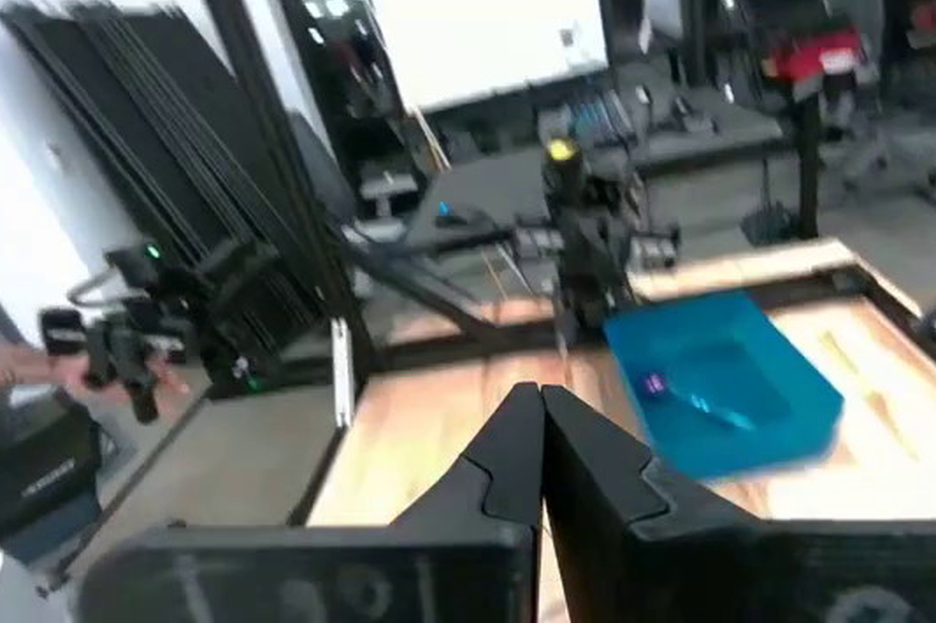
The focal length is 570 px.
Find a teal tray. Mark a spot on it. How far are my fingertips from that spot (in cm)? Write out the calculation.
Where the fingertips would meet: at (546, 404), depth ≈ 10.9 cm
Teal tray: at (701, 341), depth ≈ 76.6 cm
Ahead = object depth - fingertip depth = 76.6 - 10.9 = 65.7 cm
Right of the fingertips ≈ 27.2 cm
Down from the fingertips ≈ 2.8 cm
Distance = √(ahead² + right² + down²) = √(65.7² + 27.2² + 2.8²) = 71.2 cm
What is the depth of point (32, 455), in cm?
137.6
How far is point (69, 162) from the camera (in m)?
2.649
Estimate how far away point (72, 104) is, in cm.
245.9
